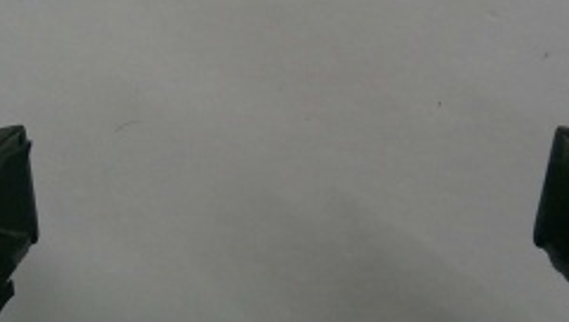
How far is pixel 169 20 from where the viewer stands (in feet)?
0.52

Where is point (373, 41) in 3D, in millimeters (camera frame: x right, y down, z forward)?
(27, -37, 159)

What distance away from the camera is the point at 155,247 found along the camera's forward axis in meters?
0.14

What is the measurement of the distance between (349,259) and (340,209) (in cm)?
1.3

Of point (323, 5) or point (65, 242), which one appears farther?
point (323, 5)

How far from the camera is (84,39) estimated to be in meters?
0.15

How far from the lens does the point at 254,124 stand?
148 mm

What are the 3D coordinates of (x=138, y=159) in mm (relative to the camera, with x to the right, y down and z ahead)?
(-41, 0, 143)

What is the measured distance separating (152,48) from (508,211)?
11.1cm

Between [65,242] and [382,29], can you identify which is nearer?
[65,242]

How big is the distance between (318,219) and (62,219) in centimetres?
6.9

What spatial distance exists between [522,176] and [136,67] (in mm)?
114

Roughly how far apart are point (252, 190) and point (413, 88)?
57mm

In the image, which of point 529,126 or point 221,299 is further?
point 529,126

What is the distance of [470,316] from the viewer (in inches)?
5.35

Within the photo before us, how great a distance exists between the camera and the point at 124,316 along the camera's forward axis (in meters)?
0.13

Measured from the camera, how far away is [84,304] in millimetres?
130

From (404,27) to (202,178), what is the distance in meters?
0.08

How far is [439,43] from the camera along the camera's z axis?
0.525ft

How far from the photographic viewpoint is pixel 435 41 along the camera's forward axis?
0.16 m

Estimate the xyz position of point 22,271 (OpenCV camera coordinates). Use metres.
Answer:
(-0.069, 0.029, 0.131)
